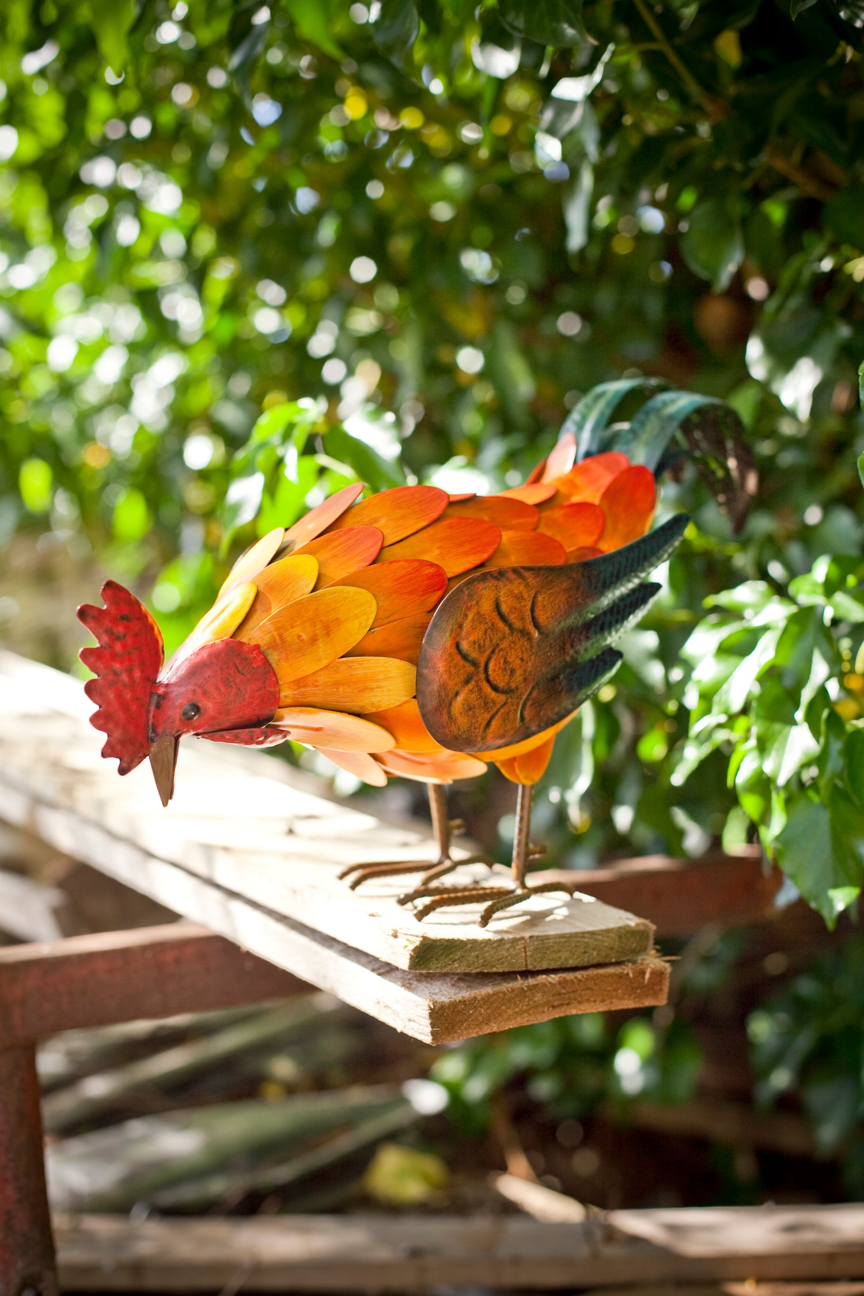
Prompt: Sanity check: how long is the metal rooster sculpture really? (Unit: inches) Roughly is fine. Number only.
Response: 16

Prompt: What's the depth of the metal rooster sculpture in this frame? (Unit: inches) Roughly is fine. Number only.
Response: 35

